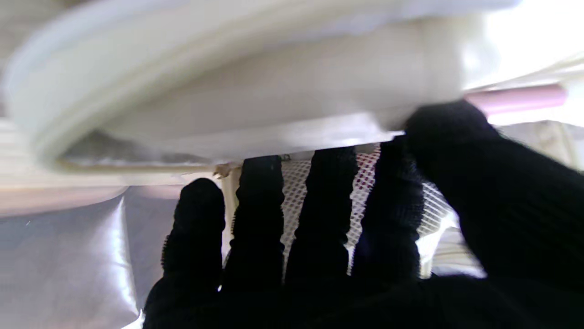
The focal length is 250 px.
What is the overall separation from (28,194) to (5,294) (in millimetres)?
119

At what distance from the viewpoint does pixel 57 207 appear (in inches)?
14.08

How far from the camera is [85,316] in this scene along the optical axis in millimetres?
351

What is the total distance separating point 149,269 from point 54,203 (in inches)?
7.56

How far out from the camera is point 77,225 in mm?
375

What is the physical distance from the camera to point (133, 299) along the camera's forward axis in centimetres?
41.7

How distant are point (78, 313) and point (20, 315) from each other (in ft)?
0.211

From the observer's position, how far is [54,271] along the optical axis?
335mm

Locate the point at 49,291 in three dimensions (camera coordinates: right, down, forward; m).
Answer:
(-0.321, 0.169, 0.324)

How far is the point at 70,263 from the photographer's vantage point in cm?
35.4

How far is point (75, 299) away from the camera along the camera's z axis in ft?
1.138

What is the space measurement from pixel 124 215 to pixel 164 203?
0.295 ft

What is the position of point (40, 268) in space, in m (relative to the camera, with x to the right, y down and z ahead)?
(-0.332, 0.138, 0.322)

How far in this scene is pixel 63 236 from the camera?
1.166 ft

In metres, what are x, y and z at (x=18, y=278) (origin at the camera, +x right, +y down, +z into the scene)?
(-0.339, 0.142, 0.300)

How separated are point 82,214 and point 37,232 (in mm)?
59

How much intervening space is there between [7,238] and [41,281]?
2.70 inches

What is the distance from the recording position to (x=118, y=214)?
43.7 cm
